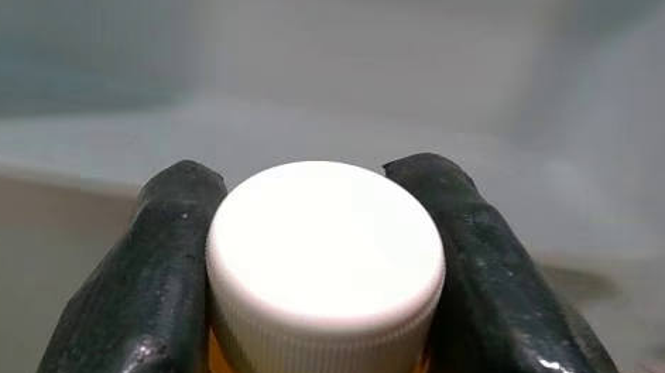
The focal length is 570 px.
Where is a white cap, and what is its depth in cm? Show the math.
Location: (325, 255)
Edges: (211, 283), (442, 283)
Span in pixels = 442 - 211 = 231 px
True span ≈ 2.6 cm
Depth = focal length × true span / span in pixels = 570 × 2.6 / 231 = 6.4 cm
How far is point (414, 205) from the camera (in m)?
0.070
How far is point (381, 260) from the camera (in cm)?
6.4
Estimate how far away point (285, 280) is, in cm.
6.1
